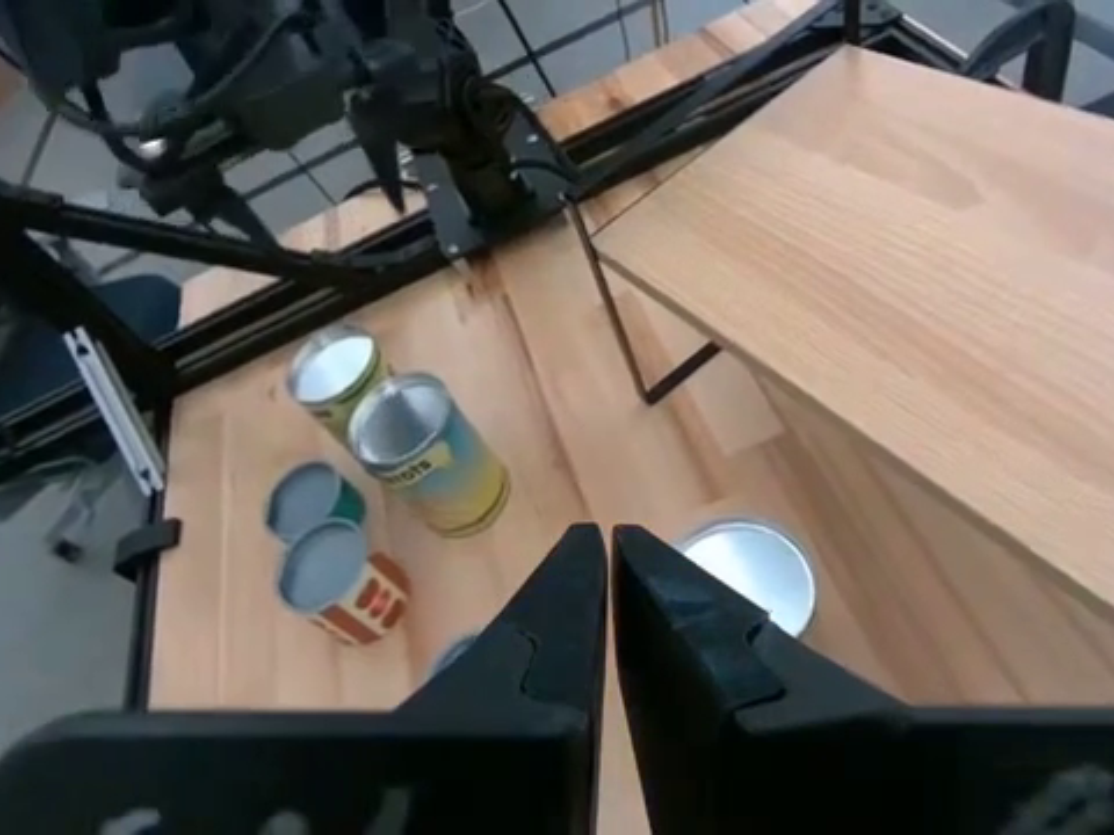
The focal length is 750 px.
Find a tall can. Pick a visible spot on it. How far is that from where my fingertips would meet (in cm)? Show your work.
Where the fingertips would meet: at (612, 549), depth ≈ 10.9 cm
Tall can: at (340, 367), depth ≈ 49.9 cm
Forward = object depth - fingertip depth = 49.9 - 10.9 = 39.0 cm
Right of the fingertips ≈ -14.3 cm
Down from the fingertips ≈ -5.4 cm
Straight-line distance = √(forward² + right² + down²) = √(39.0² + (-14.3)² + (-5.4)²) = 41.9 cm
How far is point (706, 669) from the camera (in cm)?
6.4
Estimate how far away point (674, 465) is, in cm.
48.7
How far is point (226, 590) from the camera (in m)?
0.554
